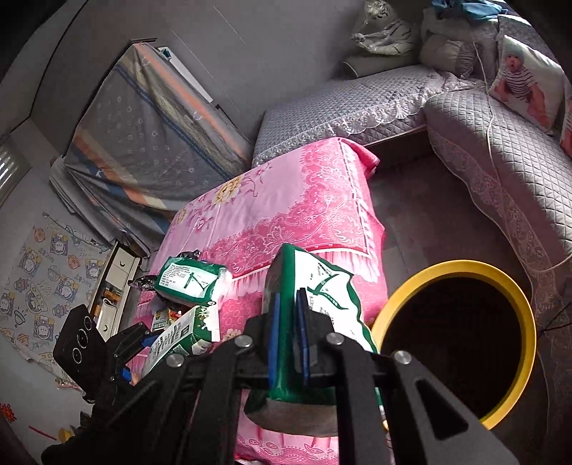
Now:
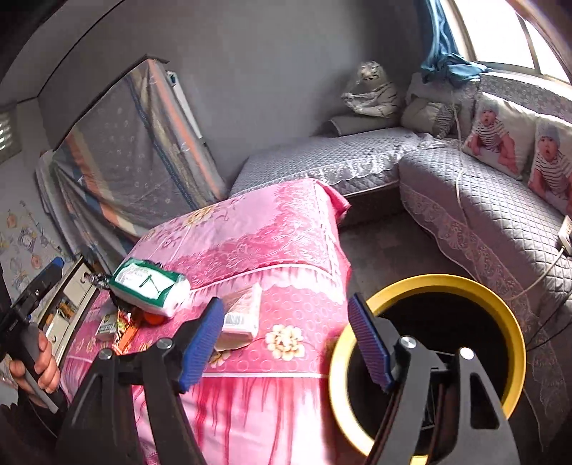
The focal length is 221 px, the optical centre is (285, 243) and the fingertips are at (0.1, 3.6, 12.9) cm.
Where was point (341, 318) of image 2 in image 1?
[376, 297]
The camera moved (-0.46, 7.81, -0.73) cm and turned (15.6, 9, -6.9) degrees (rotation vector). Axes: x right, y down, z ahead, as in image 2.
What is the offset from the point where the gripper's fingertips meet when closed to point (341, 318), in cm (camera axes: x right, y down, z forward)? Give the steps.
Same point in image 1: (376, 297)
Lens distortion: small
With the camera's turn undone = (376, 297) rotated by (-15.6, -9, 6.9) degrees = (334, 372)
Disparity in y = 372 - 318 = 54 px
Pixels from centre = 372 - 243 = 129 px
Depth = (focal length · move down - pixels from centre · move ahead) / disparity = (221 · 7.81 - 129 · (-0.73)) / 54 = (1726.01 - (-94.17)) / 54 = 1820.18 / 54 = 33.7 cm
Right of the camera ≈ 9.1 cm
Down from the camera ≈ 12.2 cm
From the fingertips = (right, down, depth) - fingertips = (9.1, 12.2, 33.7) - (0.1, 3.6, 12.9) = (9.0, 8.6, 20.8) cm
Between the fingers? no
